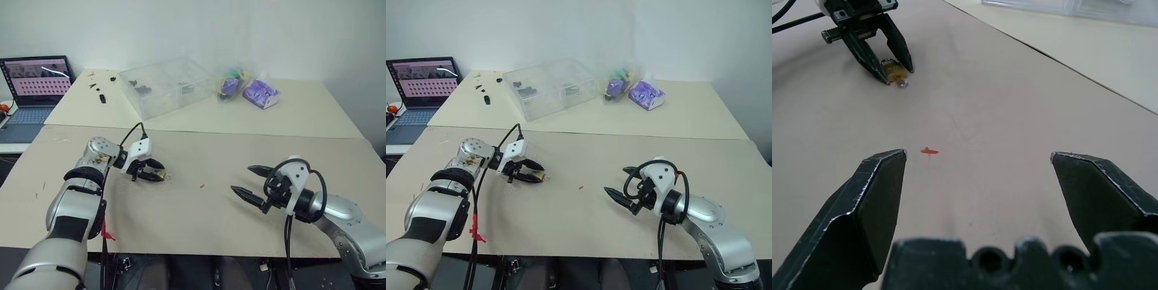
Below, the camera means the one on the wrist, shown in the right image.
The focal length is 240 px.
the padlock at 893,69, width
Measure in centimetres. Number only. 2.5
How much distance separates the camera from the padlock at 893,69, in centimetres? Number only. 28.2
